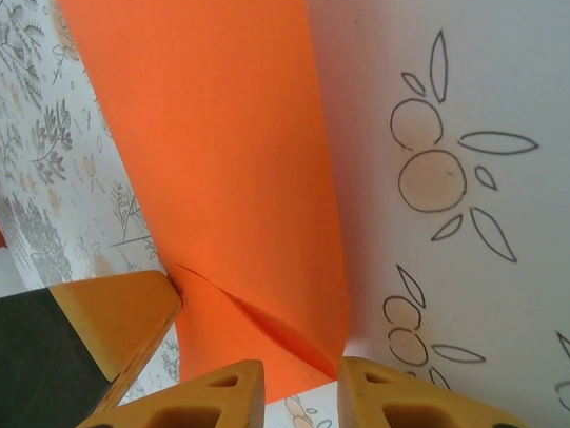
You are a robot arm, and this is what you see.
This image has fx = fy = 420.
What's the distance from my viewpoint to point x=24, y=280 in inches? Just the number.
20.1
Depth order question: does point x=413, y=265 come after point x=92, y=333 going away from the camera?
No.
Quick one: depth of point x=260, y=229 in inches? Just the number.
4.1
